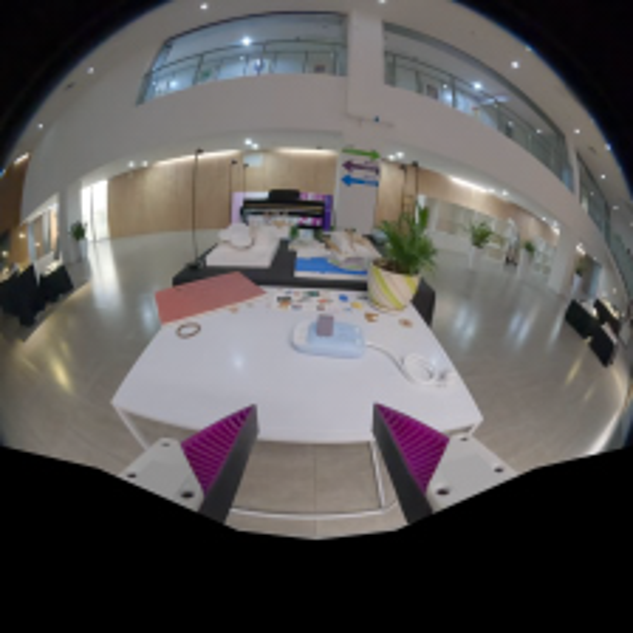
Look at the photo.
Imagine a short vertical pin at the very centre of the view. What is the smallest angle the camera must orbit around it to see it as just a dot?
61°
